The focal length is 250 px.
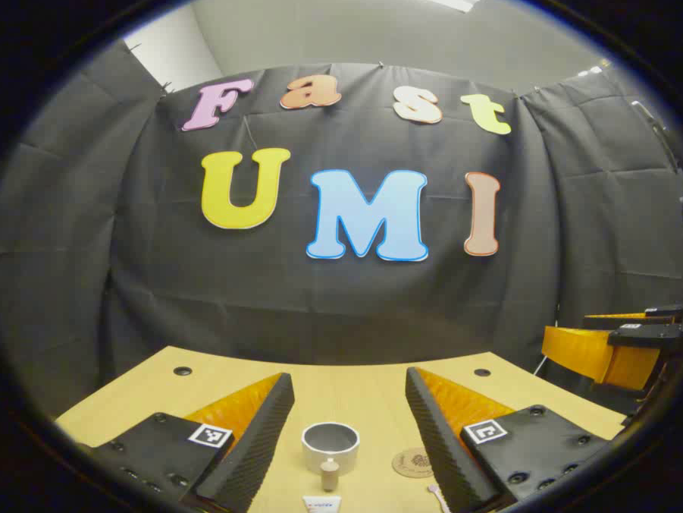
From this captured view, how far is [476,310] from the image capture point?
1.883ft

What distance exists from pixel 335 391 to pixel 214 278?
0.439 metres

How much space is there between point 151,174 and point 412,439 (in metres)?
1.036

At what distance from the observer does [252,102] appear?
0.607 m

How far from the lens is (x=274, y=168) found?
1.911 feet

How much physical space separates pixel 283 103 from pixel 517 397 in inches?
41.64

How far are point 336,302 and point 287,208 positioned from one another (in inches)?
11.55

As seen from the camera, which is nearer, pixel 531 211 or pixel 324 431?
pixel 324 431

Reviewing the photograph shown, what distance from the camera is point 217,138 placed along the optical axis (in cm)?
59.3

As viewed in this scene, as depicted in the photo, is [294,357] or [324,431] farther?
[294,357]

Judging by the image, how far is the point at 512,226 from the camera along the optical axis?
1.938 ft

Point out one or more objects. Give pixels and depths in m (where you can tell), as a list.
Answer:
- small grey round cup (330, 445)
- round brown cork-like coaster (413, 463)
- pale wooden table (349, 387): 0.433 m

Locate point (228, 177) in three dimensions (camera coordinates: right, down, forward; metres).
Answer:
(-0.309, -0.247, 0.581)

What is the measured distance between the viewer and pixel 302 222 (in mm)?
592

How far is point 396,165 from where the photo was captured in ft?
1.931

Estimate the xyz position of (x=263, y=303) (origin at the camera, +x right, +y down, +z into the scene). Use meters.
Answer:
(-0.199, 0.133, 0.583)

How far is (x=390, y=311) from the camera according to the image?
22.69 inches
